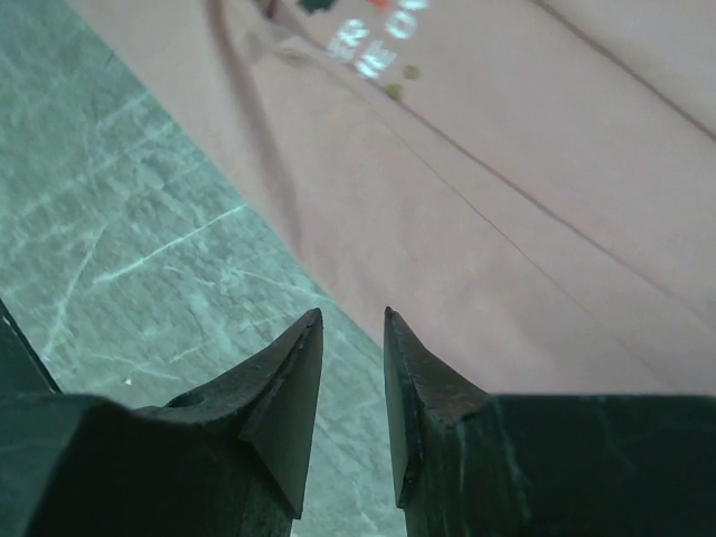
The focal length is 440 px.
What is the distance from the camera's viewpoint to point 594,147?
20.8cm

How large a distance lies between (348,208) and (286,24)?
0.12 m

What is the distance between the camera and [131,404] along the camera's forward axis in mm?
344

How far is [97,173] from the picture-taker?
331 millimetres

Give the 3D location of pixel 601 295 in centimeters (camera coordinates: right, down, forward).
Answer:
(11.5, 1.5, 21.4)

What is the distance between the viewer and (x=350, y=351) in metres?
0.27

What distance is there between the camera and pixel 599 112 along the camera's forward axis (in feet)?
0.68

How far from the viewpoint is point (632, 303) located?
210 millimetres

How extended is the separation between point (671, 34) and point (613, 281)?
0.11 m

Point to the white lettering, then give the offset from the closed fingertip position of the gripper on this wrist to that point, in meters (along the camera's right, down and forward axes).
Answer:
(375,45), offset (0.010, -0.140, 0.091)

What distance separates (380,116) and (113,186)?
215 mm

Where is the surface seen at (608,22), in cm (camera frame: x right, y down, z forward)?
(11.1, -11.1, 19.9)

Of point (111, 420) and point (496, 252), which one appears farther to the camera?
point (496, 252)

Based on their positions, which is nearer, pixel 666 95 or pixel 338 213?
pixel 666 95

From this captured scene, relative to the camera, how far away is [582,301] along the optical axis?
0.22m

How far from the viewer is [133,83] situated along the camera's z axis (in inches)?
12.18

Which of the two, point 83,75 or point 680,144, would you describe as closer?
point 680,144

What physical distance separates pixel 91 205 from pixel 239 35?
0.18 m
